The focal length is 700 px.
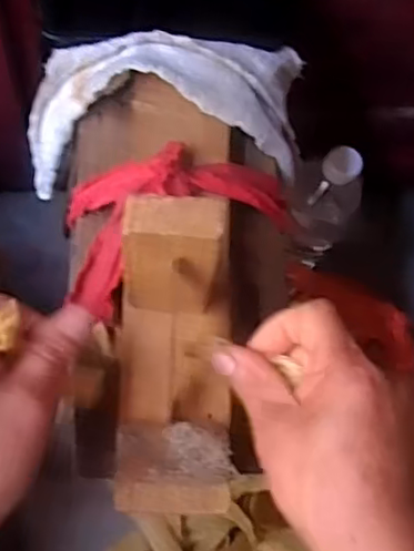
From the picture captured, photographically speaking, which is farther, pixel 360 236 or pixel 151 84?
pixel 360 236

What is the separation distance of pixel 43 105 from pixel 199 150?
0.376 feet

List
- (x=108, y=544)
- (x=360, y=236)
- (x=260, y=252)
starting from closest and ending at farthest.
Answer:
(x=260, y=252)
(x=108, y=544)
(x=360, y=236)

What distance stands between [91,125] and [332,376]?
23.5 cm

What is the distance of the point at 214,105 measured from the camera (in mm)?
425

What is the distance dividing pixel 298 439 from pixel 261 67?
0.25 metres

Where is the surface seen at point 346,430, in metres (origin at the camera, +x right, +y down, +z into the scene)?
(0.058, 0.065, 0.298)

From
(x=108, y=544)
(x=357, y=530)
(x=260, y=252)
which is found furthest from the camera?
(x=108, y=544)

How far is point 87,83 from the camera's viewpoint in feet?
1.40

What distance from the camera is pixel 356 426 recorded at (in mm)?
298

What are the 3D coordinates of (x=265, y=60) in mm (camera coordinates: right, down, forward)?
(37, -138, 455)

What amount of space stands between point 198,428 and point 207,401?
0.068 ft

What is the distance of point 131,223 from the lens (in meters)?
0.30

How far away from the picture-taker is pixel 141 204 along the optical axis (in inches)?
11.99

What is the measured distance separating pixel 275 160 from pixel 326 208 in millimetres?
296

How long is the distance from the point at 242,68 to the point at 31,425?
0.26 metres

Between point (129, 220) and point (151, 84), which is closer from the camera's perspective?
point (129, 220)

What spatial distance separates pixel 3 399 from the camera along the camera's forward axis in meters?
0.29

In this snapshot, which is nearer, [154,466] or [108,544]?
[154,466]

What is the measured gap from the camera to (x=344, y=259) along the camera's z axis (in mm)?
846

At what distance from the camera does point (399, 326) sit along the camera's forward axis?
69.6 cm

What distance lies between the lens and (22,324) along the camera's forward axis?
1.075ft

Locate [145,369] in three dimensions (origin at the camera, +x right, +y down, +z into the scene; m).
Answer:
(-0.033, 0.051, 0.377)
